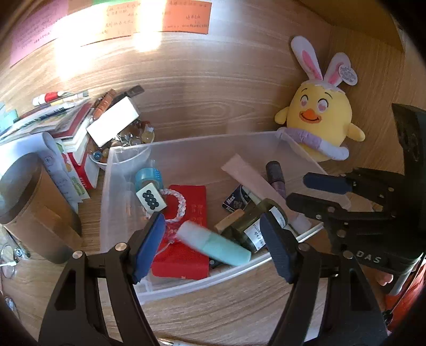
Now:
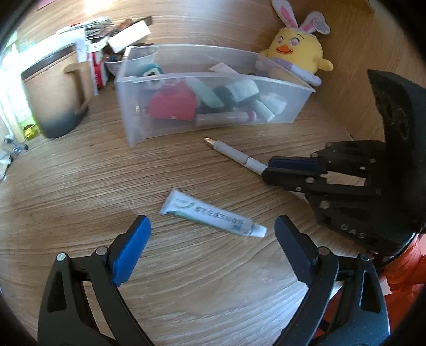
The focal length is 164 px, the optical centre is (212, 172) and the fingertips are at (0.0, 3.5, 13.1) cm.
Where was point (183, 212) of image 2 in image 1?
out of view
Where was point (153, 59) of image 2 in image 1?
[148, 155]
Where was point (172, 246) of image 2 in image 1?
out of view
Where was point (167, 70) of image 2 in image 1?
[168, 177]
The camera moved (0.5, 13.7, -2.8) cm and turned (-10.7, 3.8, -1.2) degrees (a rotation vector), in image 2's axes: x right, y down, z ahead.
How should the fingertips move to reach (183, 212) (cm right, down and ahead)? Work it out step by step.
Match in image 1: out of view, so can't triangulate
Depth ≈ 12.1 cm
Right of the camera ≈ -2.3 cm
Down from the camera ≈ 3.1 cm
From the fingertips = (right, down, depth) - fingertips = (-2.3, 3.1, 12.1) - (0.0, 3.5, 13.1) = (-2.3, -0.4, -1.0) cm
Between the fingers? maybe
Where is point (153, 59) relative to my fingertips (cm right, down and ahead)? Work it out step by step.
Match in image 1: (148, 155)
Lens distortion: too large to triangulate
Depth ≈ 21.4 cm
Right of the camera ≈ -10.0 cm
Down from the camera ≈ -18.9 cm
From the fingertips = (right, down, depth) - fingertips = (-10.0, -18.9, 21.4) - (0.0, 3.5, 13.1) = (-10.0, -22.4, 8.3) cm
Between the fingers? no
